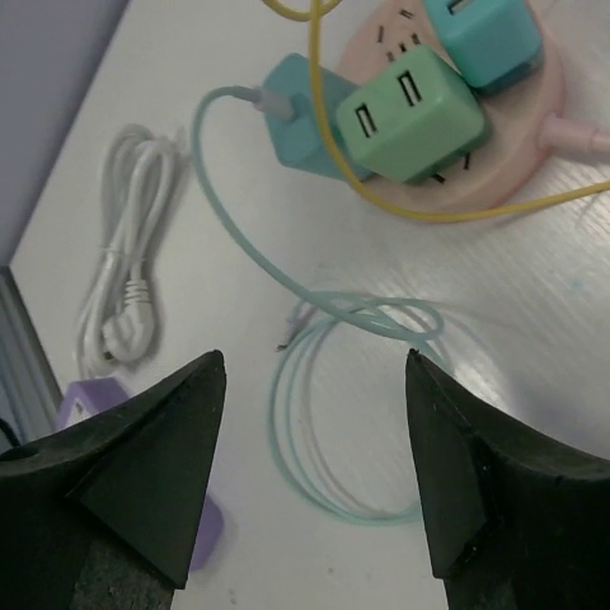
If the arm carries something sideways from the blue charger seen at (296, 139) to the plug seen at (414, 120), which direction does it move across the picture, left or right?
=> Right
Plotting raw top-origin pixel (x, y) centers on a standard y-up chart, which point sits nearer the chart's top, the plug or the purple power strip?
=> The purple power strip
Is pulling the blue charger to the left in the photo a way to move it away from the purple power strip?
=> No
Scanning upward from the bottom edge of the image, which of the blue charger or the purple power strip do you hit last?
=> The blue charger
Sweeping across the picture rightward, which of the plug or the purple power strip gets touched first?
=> The purple power strip
